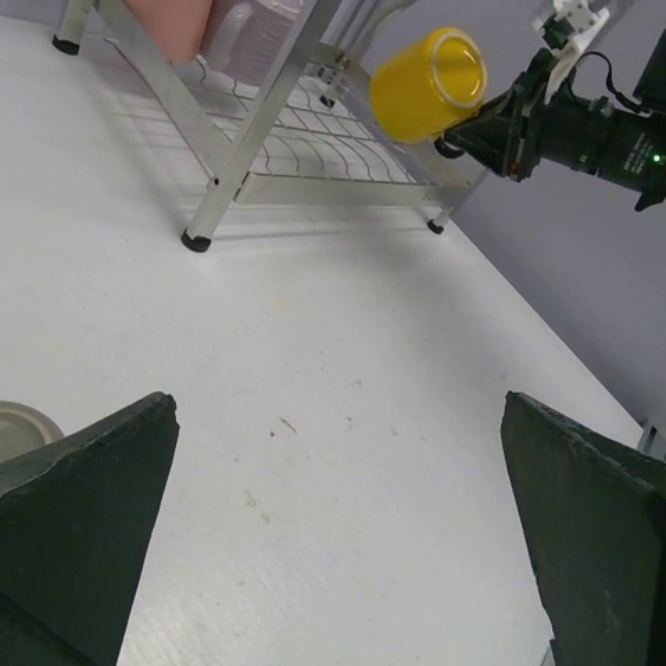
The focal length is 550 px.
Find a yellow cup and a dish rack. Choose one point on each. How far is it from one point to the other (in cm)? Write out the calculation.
Yellow cup: pixel (430, 86), depth ≈ 49.5 cm
Dish rack: pixel (276, 144), depth ≈ 64.0 cm
Offset across the image ≈ 15.8 cm
Depth offset = 64.0 − 49.5 = 14.5 cm
Straight-line distance = √(offset across the image² + depth offset²) = √(15.8² + 14.5²) = 21.4 cm
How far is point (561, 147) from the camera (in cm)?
47.2
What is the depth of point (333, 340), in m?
0.467
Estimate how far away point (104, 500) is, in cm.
10.4
